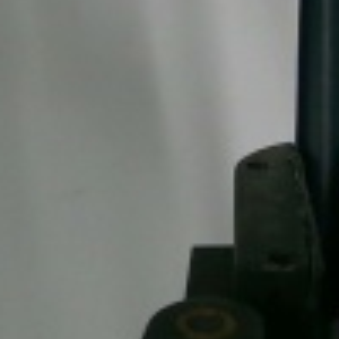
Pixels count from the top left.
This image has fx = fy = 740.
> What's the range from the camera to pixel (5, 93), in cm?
Depth: 23 centimetres.
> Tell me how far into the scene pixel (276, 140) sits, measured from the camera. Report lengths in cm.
Roughly 22 centimetres.
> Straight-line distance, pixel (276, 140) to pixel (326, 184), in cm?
13 centimetres or so.
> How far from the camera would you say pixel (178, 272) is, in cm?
The depth is 22 centimetres.
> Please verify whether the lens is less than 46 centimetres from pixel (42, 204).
Yes
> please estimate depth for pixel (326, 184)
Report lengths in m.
I'd estimate 0.09 metres.
